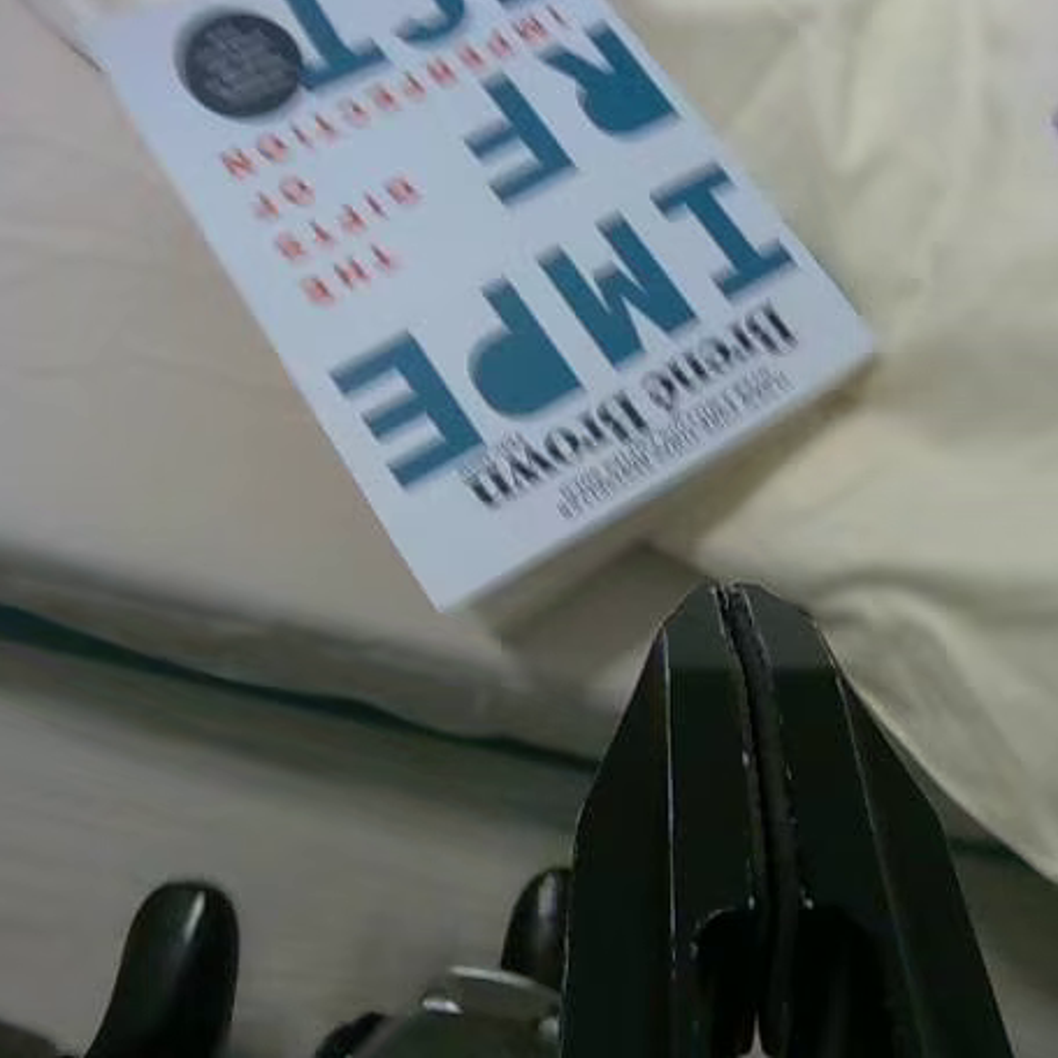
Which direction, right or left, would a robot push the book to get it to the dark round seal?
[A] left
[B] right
[A]
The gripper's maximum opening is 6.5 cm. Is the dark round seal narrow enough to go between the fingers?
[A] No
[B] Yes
[B]
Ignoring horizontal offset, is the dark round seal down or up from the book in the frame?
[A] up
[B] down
[A]
